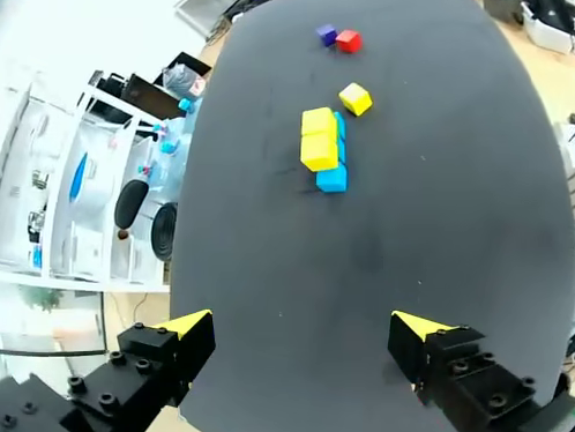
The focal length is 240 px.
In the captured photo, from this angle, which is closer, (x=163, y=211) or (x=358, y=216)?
(x=358, y=216)

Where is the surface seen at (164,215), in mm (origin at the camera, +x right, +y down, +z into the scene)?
(-655, -8, 1178)

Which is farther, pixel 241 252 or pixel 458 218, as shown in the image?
pixel 241 252

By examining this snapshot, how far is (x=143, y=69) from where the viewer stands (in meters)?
1.71

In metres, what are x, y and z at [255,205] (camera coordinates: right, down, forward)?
(-0.050, -0.017, 0.377)

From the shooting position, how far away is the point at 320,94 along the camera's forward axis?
0.36 m

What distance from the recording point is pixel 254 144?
40.8 cm

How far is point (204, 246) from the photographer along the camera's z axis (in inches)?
16.38

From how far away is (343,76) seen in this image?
34.9 cm

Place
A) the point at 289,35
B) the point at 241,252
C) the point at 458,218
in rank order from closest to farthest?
1. the point at 458,218
2. the point at 241,252
3. the point at 289,35

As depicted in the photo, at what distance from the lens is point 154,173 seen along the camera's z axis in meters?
1.28

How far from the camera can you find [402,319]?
0.287 ft

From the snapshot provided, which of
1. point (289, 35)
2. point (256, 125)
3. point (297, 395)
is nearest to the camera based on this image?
point (297, 395)

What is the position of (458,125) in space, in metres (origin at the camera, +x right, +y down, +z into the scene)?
(0.223, -0.123, 0.246)

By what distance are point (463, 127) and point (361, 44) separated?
241 mm

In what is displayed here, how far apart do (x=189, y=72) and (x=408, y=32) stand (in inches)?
75.87

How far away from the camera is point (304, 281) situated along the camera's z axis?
0.31 meters

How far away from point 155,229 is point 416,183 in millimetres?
1277

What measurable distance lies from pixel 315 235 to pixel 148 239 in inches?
55.84

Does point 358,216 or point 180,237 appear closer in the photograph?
point 358,216

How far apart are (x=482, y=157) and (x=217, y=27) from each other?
3.28 m

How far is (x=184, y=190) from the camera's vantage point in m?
0.48

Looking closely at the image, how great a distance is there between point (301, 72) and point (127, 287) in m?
1.50
